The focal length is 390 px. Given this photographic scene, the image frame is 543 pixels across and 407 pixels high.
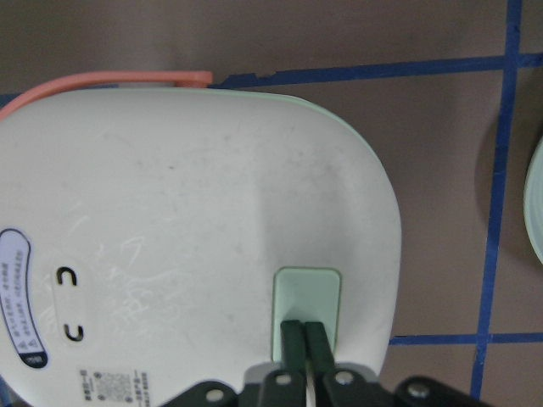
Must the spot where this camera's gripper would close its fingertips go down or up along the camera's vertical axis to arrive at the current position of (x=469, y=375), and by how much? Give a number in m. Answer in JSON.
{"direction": "down", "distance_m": 0.104}

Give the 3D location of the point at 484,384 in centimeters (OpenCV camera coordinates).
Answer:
(19.6, 17.4, 36.8)

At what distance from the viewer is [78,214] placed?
0.14m

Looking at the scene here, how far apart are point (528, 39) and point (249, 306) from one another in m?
0.28

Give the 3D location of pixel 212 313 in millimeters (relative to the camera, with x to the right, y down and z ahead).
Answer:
(-25, 43, 151)

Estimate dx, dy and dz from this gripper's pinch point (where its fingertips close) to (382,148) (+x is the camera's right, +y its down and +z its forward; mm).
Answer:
(73, -101, 151)

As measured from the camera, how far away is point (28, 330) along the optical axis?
0.16 metres

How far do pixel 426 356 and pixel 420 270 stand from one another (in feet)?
0.29

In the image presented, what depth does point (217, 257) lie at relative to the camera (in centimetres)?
14.5

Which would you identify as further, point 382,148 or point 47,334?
point 382,148

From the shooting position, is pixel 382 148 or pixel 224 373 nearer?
pixel 224 373

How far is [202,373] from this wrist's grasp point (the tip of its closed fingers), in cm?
4.2

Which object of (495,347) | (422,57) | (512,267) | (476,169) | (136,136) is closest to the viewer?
(136,136)

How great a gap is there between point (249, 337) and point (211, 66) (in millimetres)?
218

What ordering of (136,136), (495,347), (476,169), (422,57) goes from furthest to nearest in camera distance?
(495,347)
(476,169)
(422,57)
(136,136)

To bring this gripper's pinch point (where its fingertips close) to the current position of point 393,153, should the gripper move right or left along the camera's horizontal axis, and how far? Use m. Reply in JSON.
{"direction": "right", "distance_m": 0.082}

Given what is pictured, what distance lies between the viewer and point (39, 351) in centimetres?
16.2

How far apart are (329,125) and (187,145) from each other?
0.05 metres

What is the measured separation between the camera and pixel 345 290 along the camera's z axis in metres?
0.15

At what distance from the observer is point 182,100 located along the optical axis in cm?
14.3

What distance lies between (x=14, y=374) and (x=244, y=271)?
0.381 feet

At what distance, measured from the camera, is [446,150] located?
0.31 meters

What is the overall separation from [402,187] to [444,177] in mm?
33

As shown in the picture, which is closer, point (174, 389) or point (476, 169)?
point (174, 389)

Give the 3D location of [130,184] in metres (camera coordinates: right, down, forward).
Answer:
(-0.052, -0.006, 0.140)

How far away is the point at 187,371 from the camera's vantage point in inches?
6.29

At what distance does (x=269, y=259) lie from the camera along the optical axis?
14.5 centimetres
